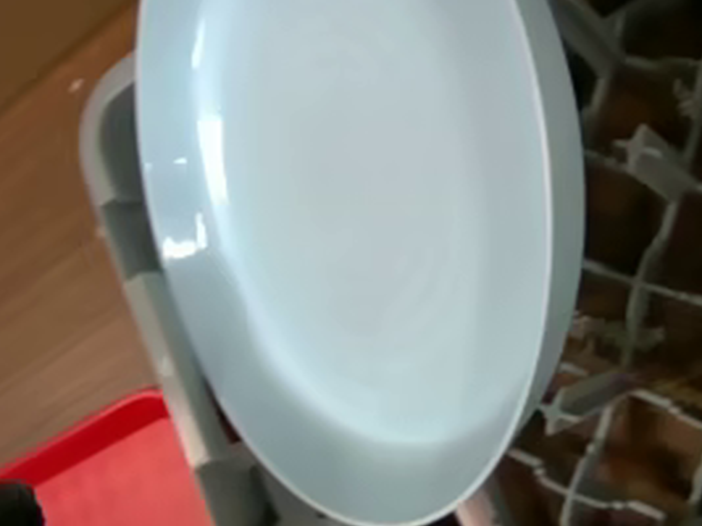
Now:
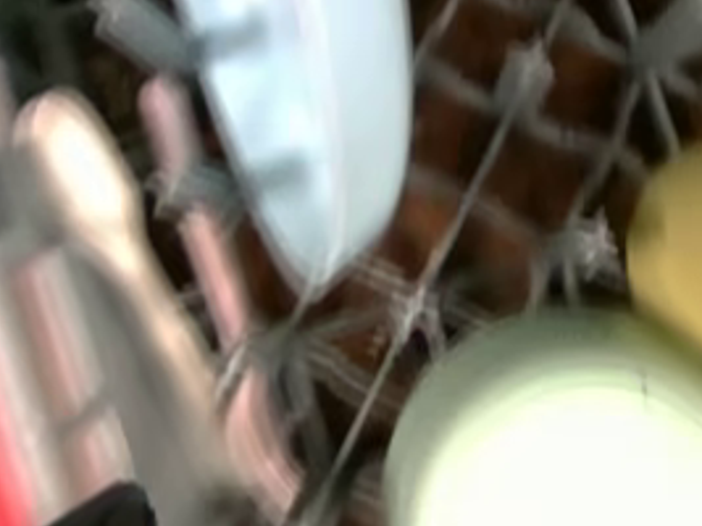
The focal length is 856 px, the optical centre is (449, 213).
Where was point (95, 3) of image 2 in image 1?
hidden
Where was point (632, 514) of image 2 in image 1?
out of view
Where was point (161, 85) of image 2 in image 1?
hidden
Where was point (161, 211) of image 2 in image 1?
hidden
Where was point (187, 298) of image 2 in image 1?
out of view
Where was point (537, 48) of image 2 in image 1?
out of view
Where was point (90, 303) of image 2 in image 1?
out of view
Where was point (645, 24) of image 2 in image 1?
out of view
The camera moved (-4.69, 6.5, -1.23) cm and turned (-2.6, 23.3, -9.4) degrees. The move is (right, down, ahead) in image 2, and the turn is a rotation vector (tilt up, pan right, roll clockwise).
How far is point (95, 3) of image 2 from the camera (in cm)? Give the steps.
Same point in image 1: hidden, so can't triangulate
Depth ≈ 31.9 cm
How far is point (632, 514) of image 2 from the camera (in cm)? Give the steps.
Same point in image 1: out of view, so can't triangulate
Depth ≈ 22.5 cm
